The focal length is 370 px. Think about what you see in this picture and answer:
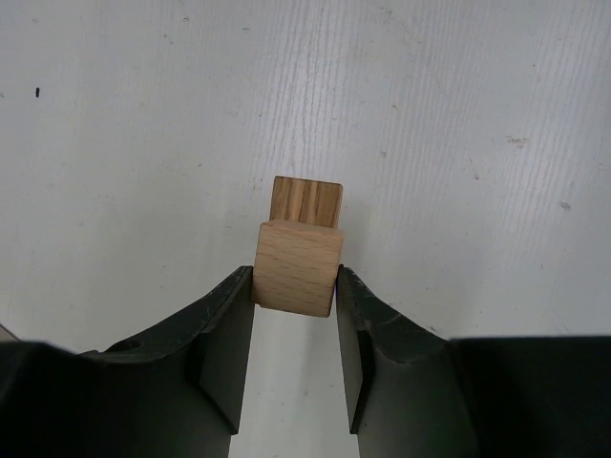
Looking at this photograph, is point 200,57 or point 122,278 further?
point 122,278

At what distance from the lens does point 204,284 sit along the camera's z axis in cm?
28.0

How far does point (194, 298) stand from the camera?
28.2cm

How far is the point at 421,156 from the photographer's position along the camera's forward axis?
25.3 centimetres

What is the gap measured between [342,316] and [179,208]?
198 mm

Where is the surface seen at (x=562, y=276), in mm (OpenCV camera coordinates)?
(172, 28, 250)

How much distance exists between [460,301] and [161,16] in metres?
0.29

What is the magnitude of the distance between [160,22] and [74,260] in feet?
0.63

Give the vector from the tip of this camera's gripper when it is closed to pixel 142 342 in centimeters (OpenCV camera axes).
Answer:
(-2.8, 0.6, -7.3)

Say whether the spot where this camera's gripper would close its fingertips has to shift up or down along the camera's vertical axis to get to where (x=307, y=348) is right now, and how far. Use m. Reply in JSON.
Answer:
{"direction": "down", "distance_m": 0.068}

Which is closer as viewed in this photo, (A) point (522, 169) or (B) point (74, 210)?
(A) point (522, 169)

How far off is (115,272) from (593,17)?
0.37 m

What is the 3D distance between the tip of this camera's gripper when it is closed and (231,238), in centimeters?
13.5

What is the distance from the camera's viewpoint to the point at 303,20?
0.25 meters

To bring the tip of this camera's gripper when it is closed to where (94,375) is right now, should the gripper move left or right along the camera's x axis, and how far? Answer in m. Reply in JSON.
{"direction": "left", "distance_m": 0.019}

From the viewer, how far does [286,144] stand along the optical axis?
26.3cm

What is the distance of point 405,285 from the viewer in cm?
26.3

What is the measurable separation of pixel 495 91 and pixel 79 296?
1.117ft

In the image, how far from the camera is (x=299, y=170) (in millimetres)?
263

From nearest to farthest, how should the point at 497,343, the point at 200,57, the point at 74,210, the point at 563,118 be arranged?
1. the point at 497,343
2. the point at 563,118
3. the point at 200,57
4. the point at 74,210

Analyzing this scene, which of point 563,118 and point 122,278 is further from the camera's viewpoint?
point 122,278

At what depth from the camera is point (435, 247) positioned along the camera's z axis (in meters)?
0.26

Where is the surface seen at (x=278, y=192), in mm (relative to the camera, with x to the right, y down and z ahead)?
(-13, -18, 161)

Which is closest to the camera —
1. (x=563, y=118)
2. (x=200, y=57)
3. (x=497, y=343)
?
(x=497, y=343)

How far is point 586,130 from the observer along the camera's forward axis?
0.24 meters

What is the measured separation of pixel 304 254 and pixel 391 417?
7.6 centimetres

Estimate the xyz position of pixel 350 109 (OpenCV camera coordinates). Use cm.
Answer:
(2.9, -8.6, 25.5)
